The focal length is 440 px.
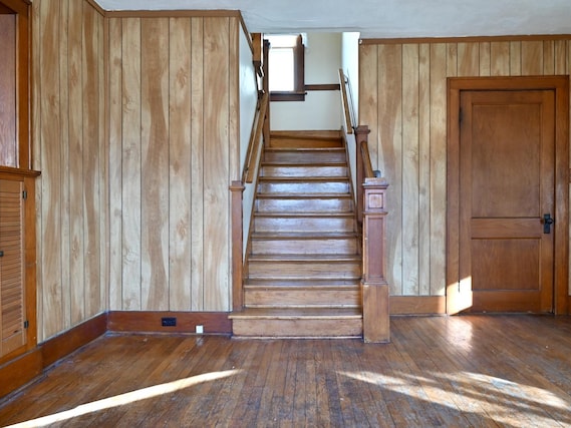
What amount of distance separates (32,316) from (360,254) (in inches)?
101

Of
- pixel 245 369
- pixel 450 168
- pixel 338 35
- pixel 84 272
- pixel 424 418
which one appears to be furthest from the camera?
pixel 338 35

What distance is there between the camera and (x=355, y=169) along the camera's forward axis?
14.3 feet

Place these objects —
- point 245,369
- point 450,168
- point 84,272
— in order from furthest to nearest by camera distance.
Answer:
1. point 450,168
2. point 84,272
3. point 245,369

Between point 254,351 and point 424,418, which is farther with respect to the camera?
point 254,351

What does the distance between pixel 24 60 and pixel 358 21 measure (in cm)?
250

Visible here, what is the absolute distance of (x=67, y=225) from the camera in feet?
10.1

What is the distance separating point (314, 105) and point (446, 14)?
302cm

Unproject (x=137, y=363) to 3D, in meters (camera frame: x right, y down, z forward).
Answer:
(-0.95, 0.97, 2.89)

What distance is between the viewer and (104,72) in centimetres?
360

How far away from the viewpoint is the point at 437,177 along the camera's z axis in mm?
4101

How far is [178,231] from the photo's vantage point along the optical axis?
11.8ft

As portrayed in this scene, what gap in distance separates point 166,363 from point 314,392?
105 centimetres

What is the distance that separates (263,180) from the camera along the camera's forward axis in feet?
15.7

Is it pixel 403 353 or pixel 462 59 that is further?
pixel 462 59

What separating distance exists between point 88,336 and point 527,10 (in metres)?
4.22

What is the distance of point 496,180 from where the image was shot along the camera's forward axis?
4.12m

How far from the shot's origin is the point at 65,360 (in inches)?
116

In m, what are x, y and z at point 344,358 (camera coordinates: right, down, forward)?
(0.39, 0.95, 2.92)

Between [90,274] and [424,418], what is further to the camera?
[90,274]

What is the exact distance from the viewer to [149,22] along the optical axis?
141 inches

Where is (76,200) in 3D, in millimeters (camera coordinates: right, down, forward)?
(-1479, -93, 3189)

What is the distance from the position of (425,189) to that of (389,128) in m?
0.66
